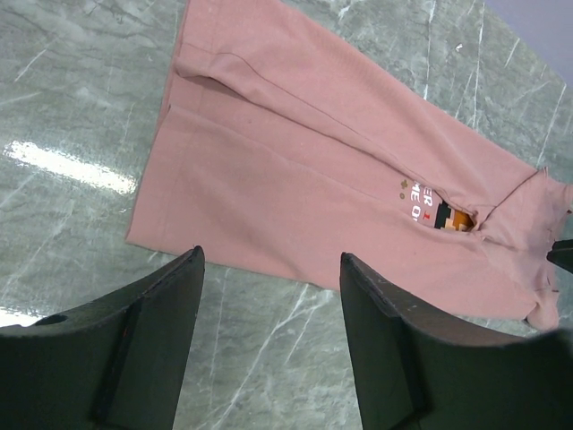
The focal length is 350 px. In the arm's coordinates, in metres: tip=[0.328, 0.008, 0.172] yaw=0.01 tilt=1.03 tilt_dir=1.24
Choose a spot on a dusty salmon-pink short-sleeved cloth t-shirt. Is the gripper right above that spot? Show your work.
Dusty salmon-pink short-sleeved cloth t-shirt: pixel (295, 157)
Going straight down, the gripper lands at: (185, 248)
Gap right in the image ≈ 0.102 m
Gap up in the image ≈ 0.088 m
Image right, in the arm's axes = (cos(yaw), sin(yaw)) = (cos(0.01), sin(0.01)) = (1.000, 0.010)
Image up, in the arm's axes = (-sin(yaw), cos(yaw)) = (-0.010, 1.000)
Move = gap right · image right + gap up · image up = 0.102 · (1.000, 0.010) + 0.088 · (-0.010, 1.000) = (0.101, 0.089) m
Goal = tip + move = (0.328, 0.008) + (0.101, 0.089) = (0.429, 0.097) m
Distance to move = √(0.101² + 0.089²) = 0.135 m
Lined up (within 0.02 m)? 0.135 ≥ 0.02, so no
